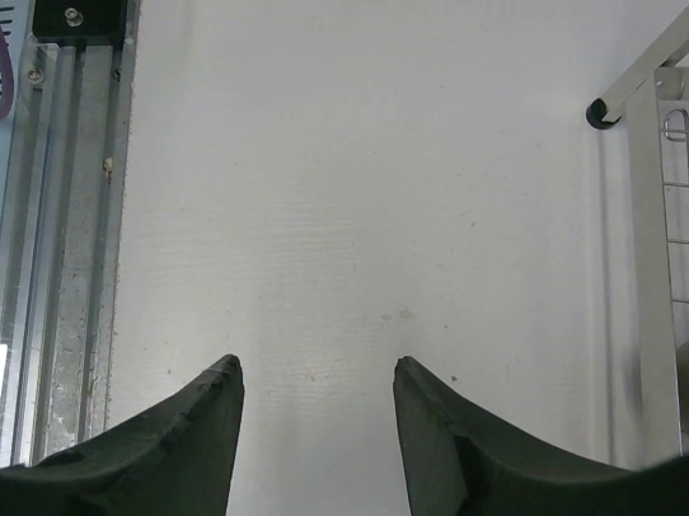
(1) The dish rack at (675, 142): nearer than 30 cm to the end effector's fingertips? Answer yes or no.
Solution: No
